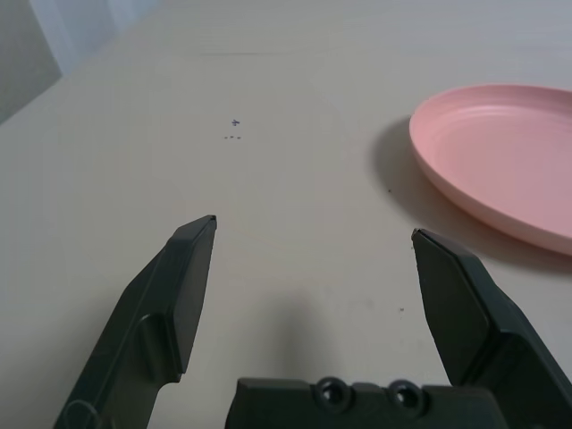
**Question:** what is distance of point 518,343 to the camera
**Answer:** 3.0 inches.

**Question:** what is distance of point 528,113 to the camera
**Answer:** 10.7 inches.

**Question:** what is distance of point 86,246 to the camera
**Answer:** 8.4 inches.

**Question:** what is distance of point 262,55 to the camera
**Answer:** 16.4 inches.

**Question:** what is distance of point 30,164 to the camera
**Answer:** 11.3 inches.

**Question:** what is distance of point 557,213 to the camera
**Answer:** 8.0 inches.

